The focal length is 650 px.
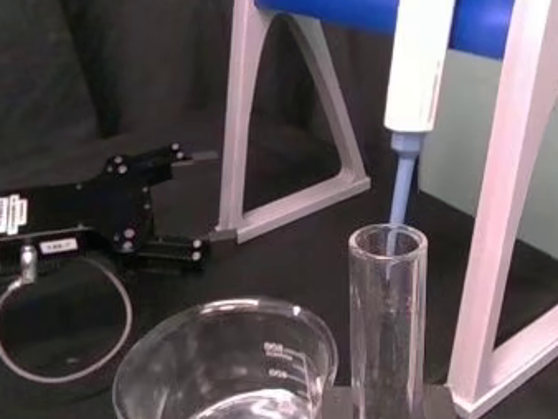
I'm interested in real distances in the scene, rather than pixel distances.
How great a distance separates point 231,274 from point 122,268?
0.144 m

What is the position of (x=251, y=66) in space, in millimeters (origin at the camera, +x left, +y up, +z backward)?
(22, 118, -539)

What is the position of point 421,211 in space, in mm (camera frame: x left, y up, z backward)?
(-135, -2, -604)

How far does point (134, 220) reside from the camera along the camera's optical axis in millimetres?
423

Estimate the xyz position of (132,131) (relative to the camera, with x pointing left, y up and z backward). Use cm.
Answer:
(19.2, 10.5, -88.2)

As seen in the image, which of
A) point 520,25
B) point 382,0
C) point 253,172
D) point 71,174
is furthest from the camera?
point 71,174

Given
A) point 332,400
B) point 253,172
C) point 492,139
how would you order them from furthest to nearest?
point 253,172
point 492,139
point 332,400

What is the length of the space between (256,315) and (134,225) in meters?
0.137

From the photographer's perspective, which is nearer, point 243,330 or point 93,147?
point 243,330

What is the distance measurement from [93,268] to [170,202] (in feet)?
0.425

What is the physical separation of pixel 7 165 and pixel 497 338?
2.049 feet

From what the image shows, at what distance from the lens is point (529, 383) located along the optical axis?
0.401 metres

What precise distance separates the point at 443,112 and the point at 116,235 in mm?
700

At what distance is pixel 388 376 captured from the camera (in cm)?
13.9

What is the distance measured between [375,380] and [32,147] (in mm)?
776

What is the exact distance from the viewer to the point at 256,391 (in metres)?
0.337

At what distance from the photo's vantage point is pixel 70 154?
2.711 feet

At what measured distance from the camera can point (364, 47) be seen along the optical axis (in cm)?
94.8

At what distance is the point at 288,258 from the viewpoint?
1.856ft

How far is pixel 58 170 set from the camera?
0.786m

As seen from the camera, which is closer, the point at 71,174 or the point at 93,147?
the point at 71,174

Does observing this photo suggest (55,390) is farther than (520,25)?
Yes

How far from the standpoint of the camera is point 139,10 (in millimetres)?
828
